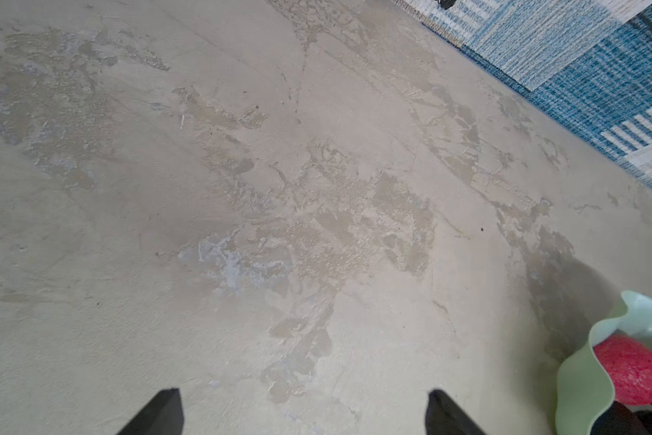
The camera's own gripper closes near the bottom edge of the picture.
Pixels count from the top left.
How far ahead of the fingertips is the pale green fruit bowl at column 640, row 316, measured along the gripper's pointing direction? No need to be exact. 173 mm more.
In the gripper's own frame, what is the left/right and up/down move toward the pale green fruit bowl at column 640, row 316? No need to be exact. The gripper should go 329 mm to the right and 122 mm down.
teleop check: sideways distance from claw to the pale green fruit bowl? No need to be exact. Looks like 329 mm to the right.
